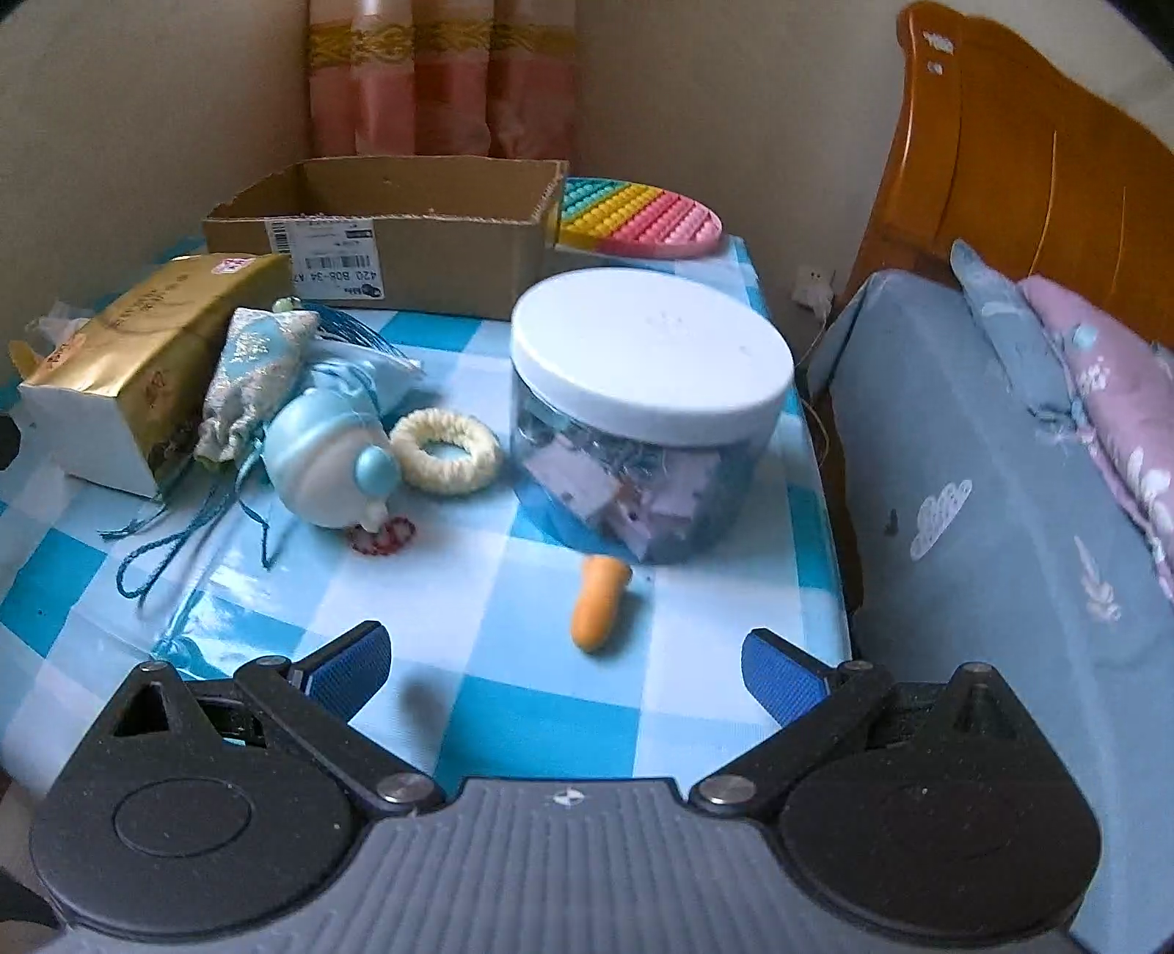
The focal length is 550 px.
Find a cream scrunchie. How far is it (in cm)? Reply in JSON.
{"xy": [430, 425], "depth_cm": 21.9}
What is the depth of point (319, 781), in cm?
5.4
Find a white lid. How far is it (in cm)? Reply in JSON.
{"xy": [646, 356], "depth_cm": 16.1}
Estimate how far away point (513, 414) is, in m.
0.194
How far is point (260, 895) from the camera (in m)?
0.035
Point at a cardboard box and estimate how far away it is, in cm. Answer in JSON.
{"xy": [417, 233], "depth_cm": 26.0}
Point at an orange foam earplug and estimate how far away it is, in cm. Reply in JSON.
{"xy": [605, 574], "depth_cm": 17.2}
